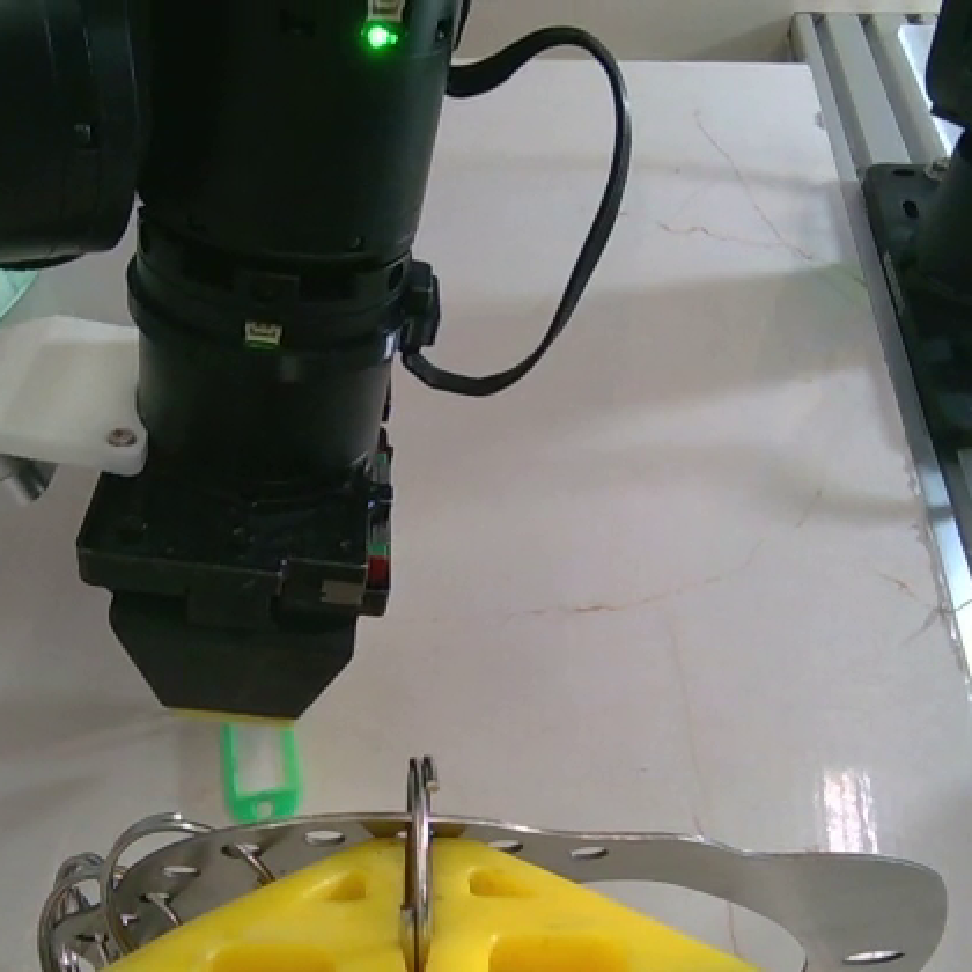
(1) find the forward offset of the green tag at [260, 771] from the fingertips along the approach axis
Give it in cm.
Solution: 15.2cm or so.
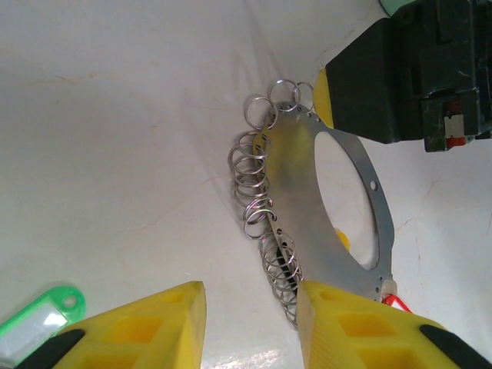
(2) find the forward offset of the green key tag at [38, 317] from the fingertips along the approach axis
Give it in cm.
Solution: 3.0cm or so.
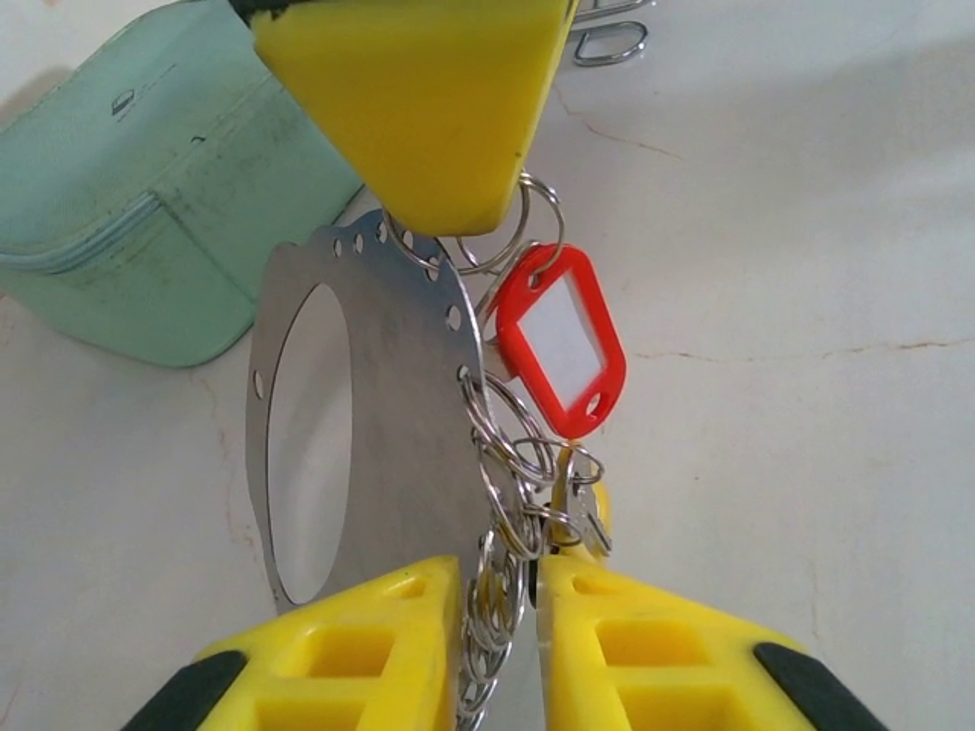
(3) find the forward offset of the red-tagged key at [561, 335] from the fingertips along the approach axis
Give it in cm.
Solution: 2.5cm or so.
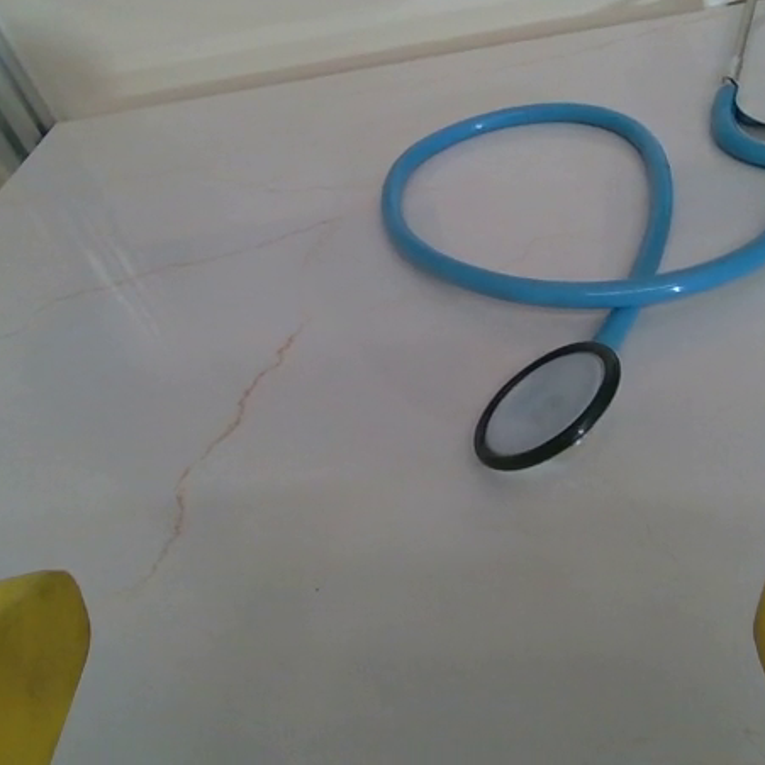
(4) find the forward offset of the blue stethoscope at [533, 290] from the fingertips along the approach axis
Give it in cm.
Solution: 13.6cm or so.
